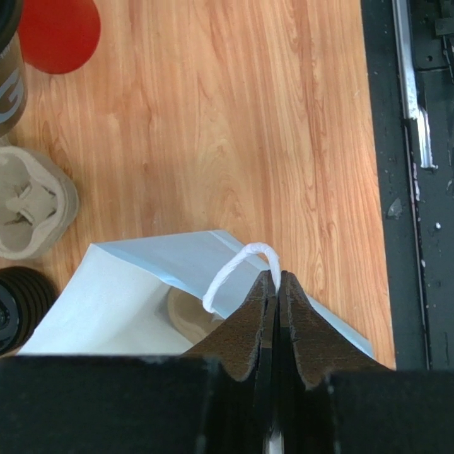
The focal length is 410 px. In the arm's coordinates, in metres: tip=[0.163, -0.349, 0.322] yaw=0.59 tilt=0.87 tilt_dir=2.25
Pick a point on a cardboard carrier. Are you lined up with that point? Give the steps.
Cardboard carrier: at (12, 195)
Where the gripper would land if lowered vertically: (310, 244)
Gap right in the picture ≈ -0.334 m
Gap up in the picture ≈ 0.053 m
Picture right, in the arm's axes = (cos(yaw), sin(yaw)) = (cos(0.59), sin(0.59)) = (0.831, 0.556)
Picture up, in the arm's axes = (-sin(yaw), cos(yaw)) = (-0.556, 0.831)
Move = gap right * picture right + gap up * picture up = -0.334 * (0.831, 0.556) + 0.053 * (-0.556, 0.831) = (-0.307, -0.142) m
Goal = tip + move = (0.163, -0.349) + (-0.307, -0.142) = (-0.144, -0.491) m
Distance to move = sqrt((-0.307)^2 + (-0.142)^2) = 0.338 m
Lined up (within 0.02 m)? 0.338 >= 0.02, so no
